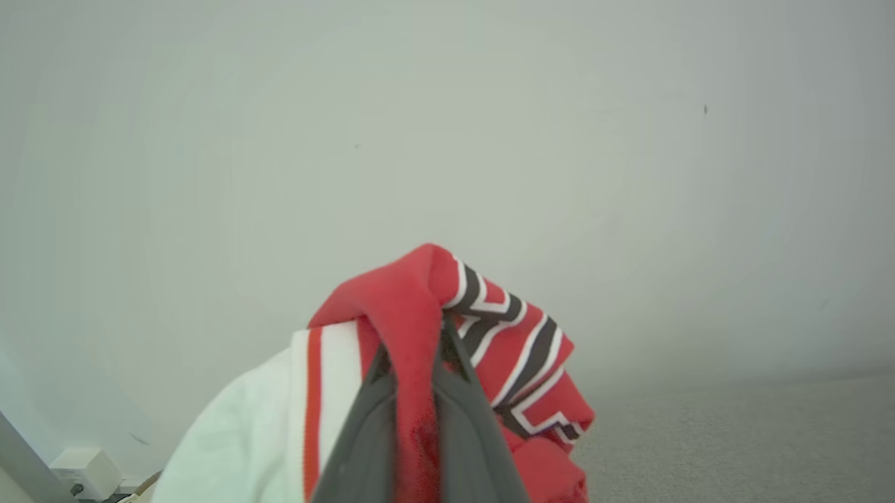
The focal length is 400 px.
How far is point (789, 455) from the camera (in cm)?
27.6
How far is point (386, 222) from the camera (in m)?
0.422
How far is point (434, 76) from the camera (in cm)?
36.4
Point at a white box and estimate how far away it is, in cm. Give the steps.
Pixel: (86, 470)
Opposite edges: (67, 448), (109, 496)
Size in pixels = sqrt((109 - 67)^2 + (496 - 448)^2) = 64 px
Real size: about 10.2 cm
Distance = focal length * real size / size in pixels = 400 * 10.2 / 64 = 63.7 cm
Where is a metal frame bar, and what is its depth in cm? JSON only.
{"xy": [4, 442], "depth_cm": 55.6}
